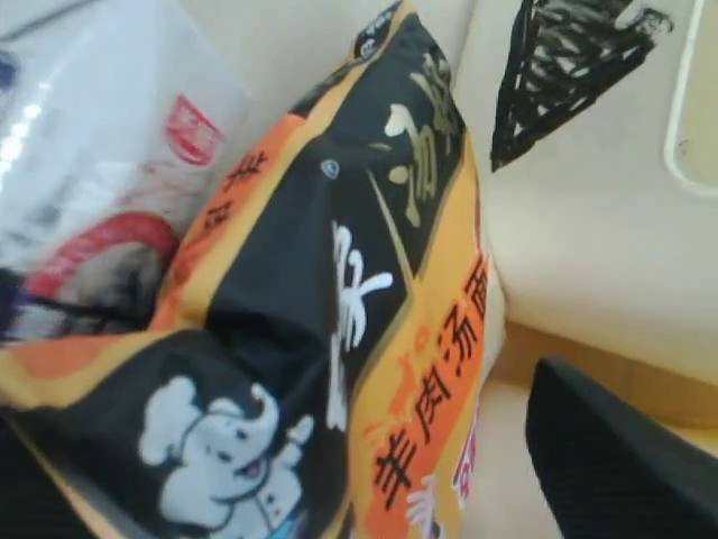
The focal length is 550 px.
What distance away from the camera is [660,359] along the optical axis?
0.169m

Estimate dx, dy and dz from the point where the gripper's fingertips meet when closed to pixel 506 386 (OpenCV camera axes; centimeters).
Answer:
(5.4, 1.9, 7.9)

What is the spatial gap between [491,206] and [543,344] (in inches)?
2.26

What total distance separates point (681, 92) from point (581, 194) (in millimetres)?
37

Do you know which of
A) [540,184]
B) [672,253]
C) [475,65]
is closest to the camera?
[672,253]

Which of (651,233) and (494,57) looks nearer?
(651,233)

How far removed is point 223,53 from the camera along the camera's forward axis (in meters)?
0.159

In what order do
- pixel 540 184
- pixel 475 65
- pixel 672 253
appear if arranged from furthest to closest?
pixel 475 65
pixel 540 184
pixel 672 253

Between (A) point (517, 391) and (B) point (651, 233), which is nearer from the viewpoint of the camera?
(B) point (651, 233)

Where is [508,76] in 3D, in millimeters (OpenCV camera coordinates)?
(54, -60, 197)

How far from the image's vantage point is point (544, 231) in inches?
7.09

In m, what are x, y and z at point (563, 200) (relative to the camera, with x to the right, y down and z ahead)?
(0.065, -0.014, 0.174)

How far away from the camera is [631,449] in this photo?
0.082 m

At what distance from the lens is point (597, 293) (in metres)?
0.169

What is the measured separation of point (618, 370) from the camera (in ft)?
0.618

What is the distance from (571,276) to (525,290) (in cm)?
1.9

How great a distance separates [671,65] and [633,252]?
0.053 m

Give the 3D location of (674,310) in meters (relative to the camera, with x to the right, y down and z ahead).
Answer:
(0.087, 0.018, 0.153)

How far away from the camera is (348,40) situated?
0.187m

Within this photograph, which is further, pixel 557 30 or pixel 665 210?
pixel 557 30

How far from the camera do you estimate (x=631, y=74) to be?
16.4cm

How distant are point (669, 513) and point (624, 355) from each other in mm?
118

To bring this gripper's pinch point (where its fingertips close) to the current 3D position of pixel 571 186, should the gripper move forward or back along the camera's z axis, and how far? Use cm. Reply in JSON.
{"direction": "forward", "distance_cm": 5.2}

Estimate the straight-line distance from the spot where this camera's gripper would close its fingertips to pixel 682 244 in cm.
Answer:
9.7

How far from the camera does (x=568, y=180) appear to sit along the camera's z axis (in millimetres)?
173

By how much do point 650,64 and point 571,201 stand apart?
0.144 feet
